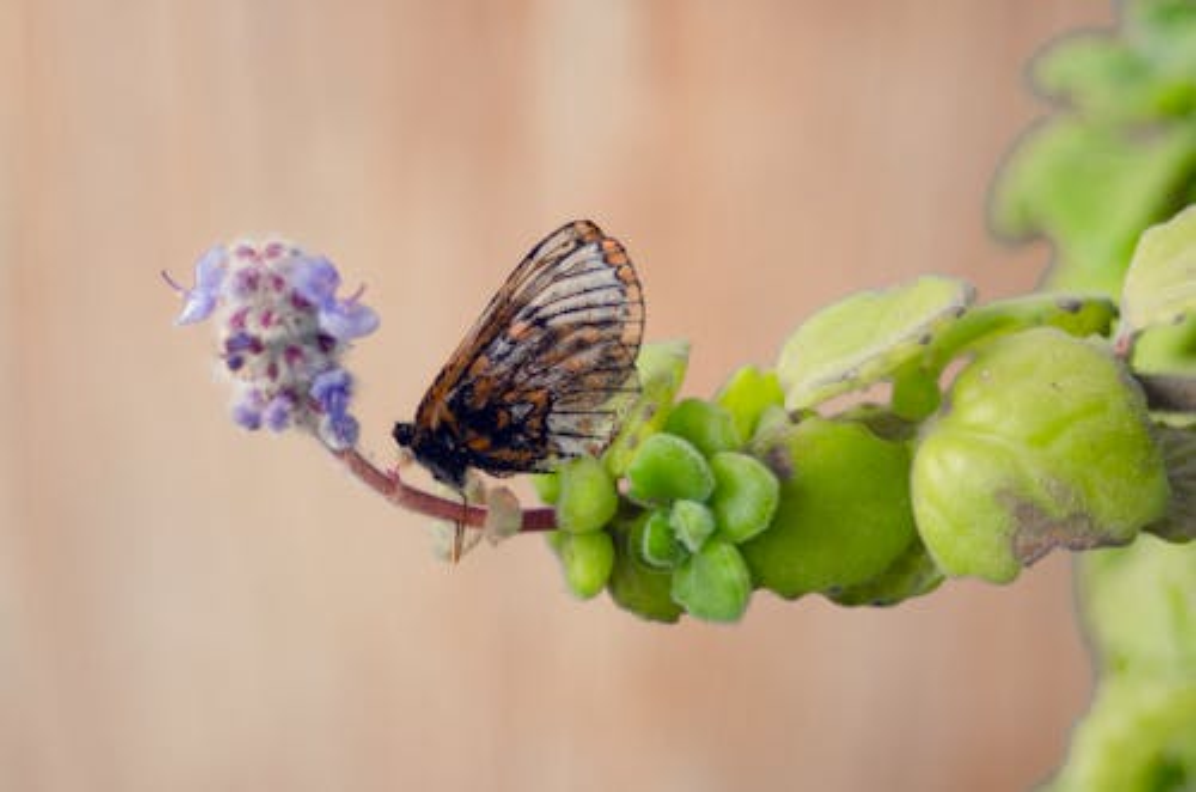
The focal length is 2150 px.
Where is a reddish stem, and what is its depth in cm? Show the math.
Pixel: (431, 501)
Opposite edges: (333, 455), (553, 529)
Span in pixels = √((553 - 333)² + (529 - 455)²) = 232 px
True span ≈ 2.1 cm
Depth = focal length × true span / span in pixels = 2150 × 2.1 / 232 = 19.5 cm
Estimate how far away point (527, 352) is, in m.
0.20
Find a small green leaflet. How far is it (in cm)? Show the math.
Pixel: (867, 338)
Opposite edges: (780, 384), (969, 285)
Span in pixels = √((969 - 780)² + (384 - 285)²) = 213 px
True span ≈ 2.2 cm
Depth = focal length × true span / span in pixels = 2150 × 2.2 / 213 = 22.2 cm
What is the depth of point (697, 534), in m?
0.21
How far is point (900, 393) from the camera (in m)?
0.23
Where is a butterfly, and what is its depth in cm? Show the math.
Pixel: (537, 364)
Opposite edges: (443, 482), (625, 252)
Span in pixels = √((625 - 443)² + (482 - 252)²) = 293 px
True span ≈ 2.8 cm
Depth = focal length × true span / span in pixels = 2150 × 2.8 / 293 = 20.5 cm
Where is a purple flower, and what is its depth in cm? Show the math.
Pixel: (281, 336)
Opposite edges: (230, 247), (345, 446)
Span in pixels = √((345 - 230)² + (446 - 247)²) = 230 px
True span ≈ 2.1 cm
Depth = focal length × true span / span in pixels = 2150 × 2.1 / 230 = 19.6 cm
